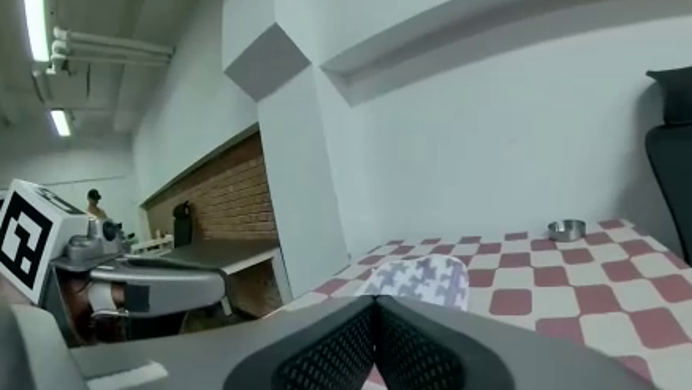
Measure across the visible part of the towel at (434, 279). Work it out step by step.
True size ≈ 15.8 cm
Edge pixels: (376, 269), (468, 285)
Size in the image = √((468 − 376)² + (285 − 269)²) = 93 px
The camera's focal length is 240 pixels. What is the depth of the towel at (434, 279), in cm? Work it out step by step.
Depth = focal length × true size ÷ size in the image = 240 × 15.8 ÷ 93 = 40.8 cm
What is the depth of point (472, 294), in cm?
39.9
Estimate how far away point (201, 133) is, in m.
1.57
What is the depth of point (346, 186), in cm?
87.3
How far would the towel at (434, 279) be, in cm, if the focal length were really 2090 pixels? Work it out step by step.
Depth = focal length × true size ÷ size in the image = 2090 × 15.8 ÷ 93 = 355.1 cm
